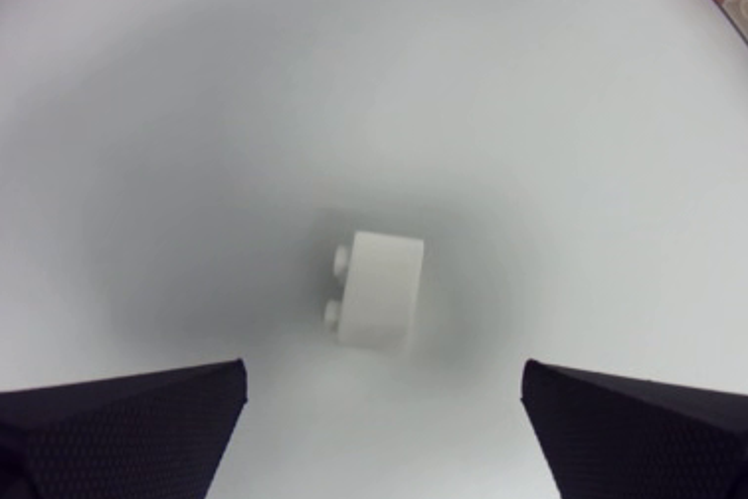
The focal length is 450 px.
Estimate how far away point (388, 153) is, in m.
0.161
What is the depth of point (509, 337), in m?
0.146
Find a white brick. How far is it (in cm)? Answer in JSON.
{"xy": [378, 292], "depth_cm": 11.8}
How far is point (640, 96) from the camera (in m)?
0.171
